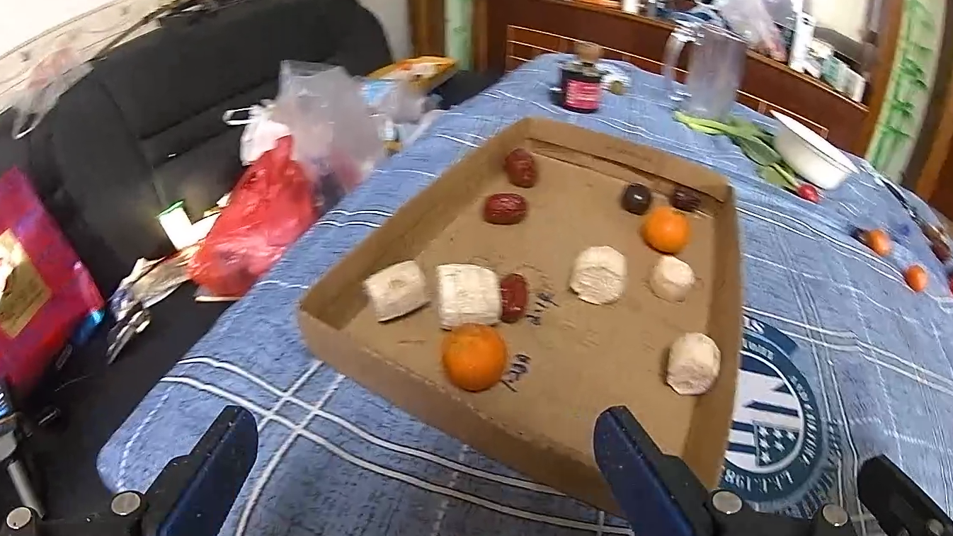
### Going by the photo, to move the orange at (473, 353) to where the dark round fruit at (638, 200) is, would you go right or left?
[A] left
[B] right
B

### From where the camera sits, is the dark round fruit at (638, 200) closer or farther than the orange at (473, 353)?
[A] farther
[B] closer
A

### Which way, up or down in the image, would the dark round fruit at (638, 200) have to slide to end up at the cardboard box at (583, 360)?
[A] down
[B] up
A

### Tell me whether the dark brown wrinkled date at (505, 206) needs to go down or up in the image to reach the orange at (473, 353).
[A] down
[B] up
A

